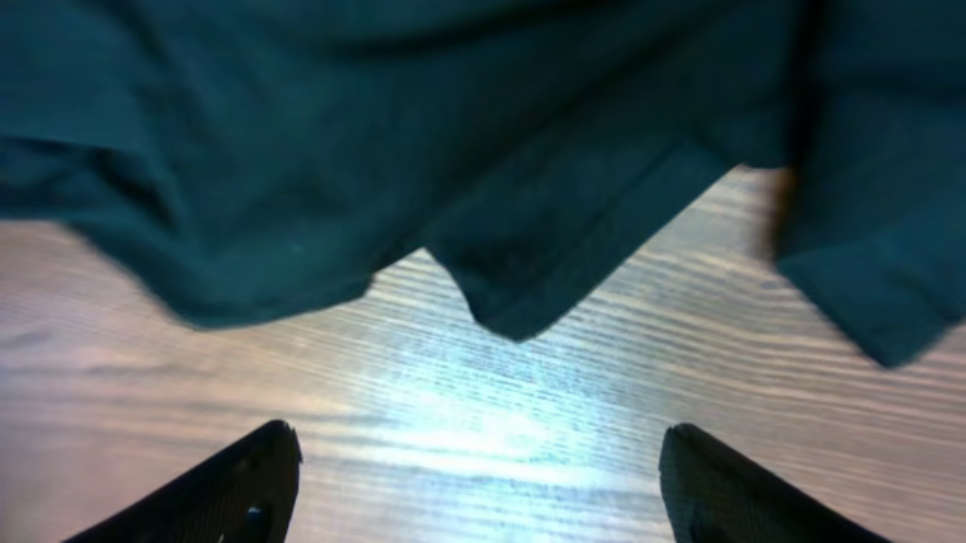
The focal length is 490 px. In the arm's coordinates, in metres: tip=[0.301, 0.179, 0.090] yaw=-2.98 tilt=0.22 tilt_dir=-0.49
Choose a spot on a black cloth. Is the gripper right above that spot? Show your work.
Black cloth: pixel (266, 142)
Spot straight below the gripper: (525, 289)
Gap right in the picture: about -0.106 m
Gap up in the picture: about 0.053 m
Picture right, in the arm's axes = (cos(yaw), sin(yaw)) = (cos(-2.98), sin(-2.98)) = (-0.987, -0.161)
Picture up, in the arm's axes = (-sin(yaw), cos(yaw)) = (0.161, -0.987)
Move = gap right * picture right + gap up * picture up = -0.106 * (-0.987, -0.161) + 0.053 * (0.161, -0.987) = (0.113, -0.035) m
Goal = tip + move = (0.301, 0.179) + (0.113, -0.035) = (0.414, 0.144) m
Distance to move = sqrt(0.113^2 + (-0.035)^2) = 0.118 m
Lined up (within 0.02 m)? 0.118 >= 0.02, so no
